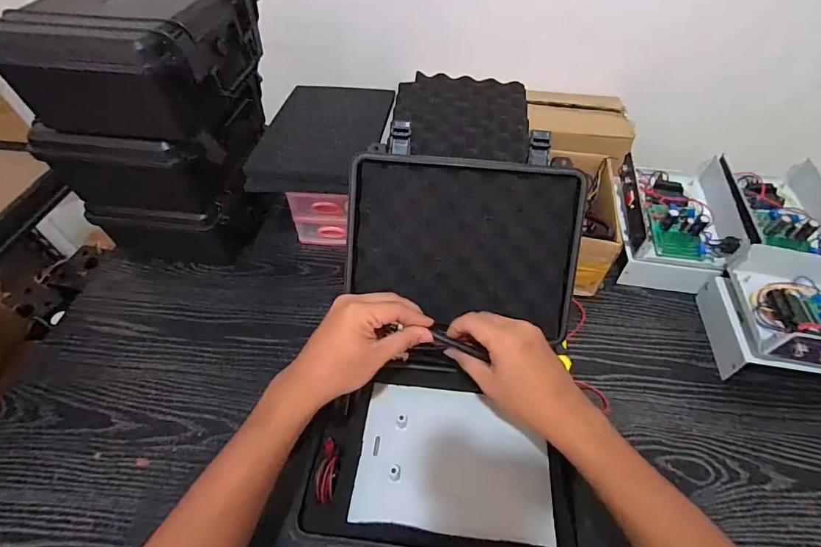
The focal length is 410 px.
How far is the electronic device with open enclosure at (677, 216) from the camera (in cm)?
70.8
